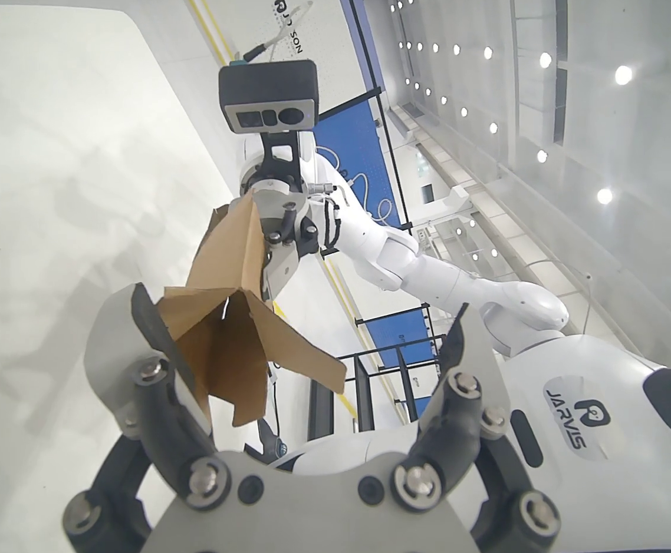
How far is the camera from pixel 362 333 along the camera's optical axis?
13.543 ft

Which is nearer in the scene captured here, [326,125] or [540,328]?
[540,328]

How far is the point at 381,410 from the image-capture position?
140.62 inches

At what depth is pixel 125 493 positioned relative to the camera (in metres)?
0.062

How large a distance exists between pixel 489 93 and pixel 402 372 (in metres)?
5.188

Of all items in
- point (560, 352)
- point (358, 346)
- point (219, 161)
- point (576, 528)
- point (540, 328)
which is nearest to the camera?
point (576, 528)

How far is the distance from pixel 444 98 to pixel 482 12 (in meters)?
1.638

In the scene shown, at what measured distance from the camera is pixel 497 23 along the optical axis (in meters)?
4.206

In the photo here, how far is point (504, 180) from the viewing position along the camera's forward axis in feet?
17.082

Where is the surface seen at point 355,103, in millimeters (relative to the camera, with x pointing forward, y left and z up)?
(2635, -185, 1581)

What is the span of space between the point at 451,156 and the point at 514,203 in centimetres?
180.4

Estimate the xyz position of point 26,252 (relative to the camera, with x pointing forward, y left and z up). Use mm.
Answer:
(214, 268, 22)

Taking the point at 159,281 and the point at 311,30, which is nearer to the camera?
the point at 159,281

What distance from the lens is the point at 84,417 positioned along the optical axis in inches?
8.72

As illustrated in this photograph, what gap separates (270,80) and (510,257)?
5758mm

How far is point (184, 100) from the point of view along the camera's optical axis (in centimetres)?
168.1

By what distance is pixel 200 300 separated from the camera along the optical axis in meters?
0.133

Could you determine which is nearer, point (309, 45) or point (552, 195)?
point (309, 45)

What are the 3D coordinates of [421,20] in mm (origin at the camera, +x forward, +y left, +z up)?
(5623, -1707, 5034)

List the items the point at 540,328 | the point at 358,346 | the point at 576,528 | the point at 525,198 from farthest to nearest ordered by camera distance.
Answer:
the point at 525,198
the point at 358,346
the point at 540,328
the point at 576,528

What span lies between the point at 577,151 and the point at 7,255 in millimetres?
5336

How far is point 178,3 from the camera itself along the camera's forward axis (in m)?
1.911

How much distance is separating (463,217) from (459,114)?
6.681ft
